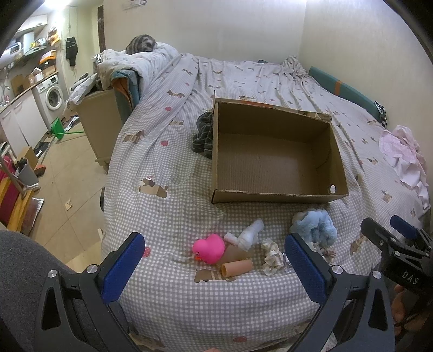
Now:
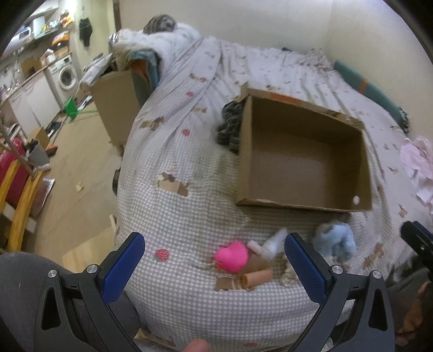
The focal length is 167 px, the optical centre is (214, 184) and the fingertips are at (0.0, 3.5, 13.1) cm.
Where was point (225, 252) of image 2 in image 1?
[203, 244]
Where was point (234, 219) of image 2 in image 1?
[210, 214]
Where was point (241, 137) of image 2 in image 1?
[213, 142]
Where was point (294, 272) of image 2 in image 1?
[274, 261]
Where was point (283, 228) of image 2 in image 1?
[258, 220]
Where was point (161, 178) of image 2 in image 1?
[142, 184]
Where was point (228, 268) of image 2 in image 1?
[207, 260]
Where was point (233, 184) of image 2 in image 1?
[208, 185]
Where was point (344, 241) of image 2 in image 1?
[322, 226]
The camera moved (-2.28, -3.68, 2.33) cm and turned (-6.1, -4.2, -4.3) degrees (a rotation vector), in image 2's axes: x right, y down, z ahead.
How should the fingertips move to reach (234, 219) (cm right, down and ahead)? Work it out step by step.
Same point in image 1: (210, 214)
Lens distortion: small
Without the rotation = (210, 214) rotated by (6.1, 4.2, 4.3) degrees = (221, 196)
Shift in y = 196 - 219 = -23 px
Pixels from centre = 196 - 184 = 12 px
Depth = (focal length * move down - pixels from centre * move ahead) / shift = (167 * (-3.68) - 12 * 2.33) / (-23) = (-614.56 - 27.96) / (-23) = -642.52 / (-23) = 27.9 cm
Right of the camera = (x - centre x) * depth / focal length = (234 - 214) * 27.9 / 167 = 3.3 cm
Down from the camera = (y - centre y) * depth / focal length = (219 - 184) * 27.9 / 167 = 5.8 cm
Offset = (right, down, depth) - fingertips = (3.3, 5.8, 27.9) - (0.0, 3.5, 13.1) = (3.3, 2.3, 14.8) cm
Between the fingers? no
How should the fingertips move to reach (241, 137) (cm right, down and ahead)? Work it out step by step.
Same point in image 1: (213, 142)
Lens distortion: small
Without the rotation = (213, 142) rotated by (6.1, 4.2, 4.3) degrees = (229, 123)
Shift in y = 123 - 137 = -14 px
Pixels from centre = 123 - 184 = -61 px
Depth = (focal length * move down - pixels from centre * move ahead) / shift = (167 * (-3.68) - (-61) * 2.33) / (-14) = (-614.56 - (-142.13)) / (-14) = -472.43 / (-14) = 33.7 cm
Right of the camera ~ 5.6 cm
Down from the camera ~ -9.8 cm
Offset = (right, down, depth) - fingertips = (5.6, -9.8, 33.7) - (0.0, 3.5, 13.1) = (5.6, -13.3, 20.6) cm
Between the fingers? no
